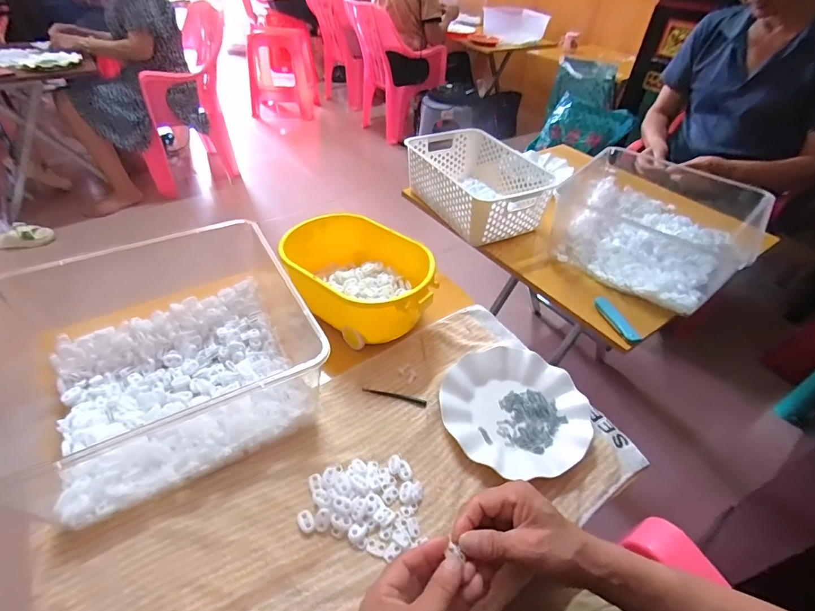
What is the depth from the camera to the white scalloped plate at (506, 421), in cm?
52.8
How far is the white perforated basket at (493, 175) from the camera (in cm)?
89.7
